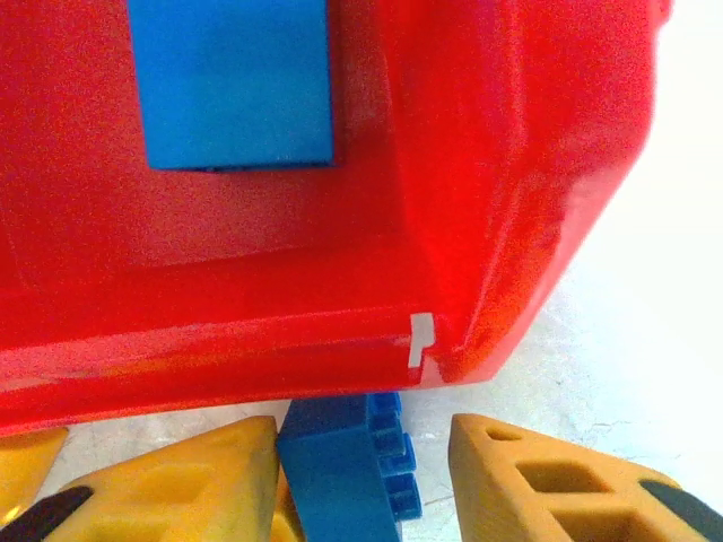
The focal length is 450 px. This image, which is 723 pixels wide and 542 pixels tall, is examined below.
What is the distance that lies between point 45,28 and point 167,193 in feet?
0.15

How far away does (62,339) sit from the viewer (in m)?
0.07

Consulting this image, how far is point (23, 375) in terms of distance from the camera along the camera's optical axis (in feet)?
0.24

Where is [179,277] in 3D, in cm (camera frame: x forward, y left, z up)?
(9.8, 3.9, -0.1)

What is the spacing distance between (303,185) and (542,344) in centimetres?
7.3

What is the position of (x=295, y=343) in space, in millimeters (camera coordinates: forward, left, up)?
(68, 9, -11)

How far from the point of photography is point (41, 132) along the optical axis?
0.343ft

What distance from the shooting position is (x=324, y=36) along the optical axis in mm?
69

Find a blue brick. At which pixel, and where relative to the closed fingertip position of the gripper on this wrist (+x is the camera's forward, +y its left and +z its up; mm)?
(345, 474), offset (-4, 4, -5)

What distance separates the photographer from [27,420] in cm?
8.2

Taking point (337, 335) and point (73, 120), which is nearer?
point (337, 335)

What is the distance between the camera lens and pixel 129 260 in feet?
0.36

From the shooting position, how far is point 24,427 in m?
0.08

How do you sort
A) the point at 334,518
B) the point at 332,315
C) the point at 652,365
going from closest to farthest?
the point at 332,315 → the point at 334,518 → the point at 652,365

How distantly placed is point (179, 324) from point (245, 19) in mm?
48

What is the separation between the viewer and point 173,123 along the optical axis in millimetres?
72

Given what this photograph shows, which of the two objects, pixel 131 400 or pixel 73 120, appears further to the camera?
pixel 73 120

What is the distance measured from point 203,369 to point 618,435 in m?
0.11
